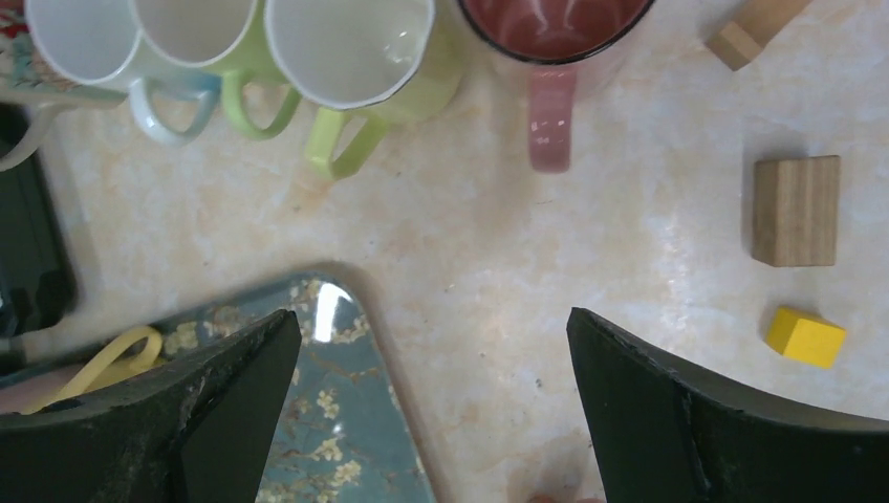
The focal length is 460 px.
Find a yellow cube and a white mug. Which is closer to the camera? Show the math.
Yellow cube: pixel (806, 335), depth ≈ 25.7 cm
White mug: pixel (79, 31), depth ≈ 28.7 cm
Comparison: 25.7 < 28.7
Closer to the camera: yellow cube
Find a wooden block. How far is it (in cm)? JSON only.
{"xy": [795, 210], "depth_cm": 24.5}
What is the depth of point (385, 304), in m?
0.345
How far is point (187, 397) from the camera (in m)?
0.083
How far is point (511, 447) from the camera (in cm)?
33.9
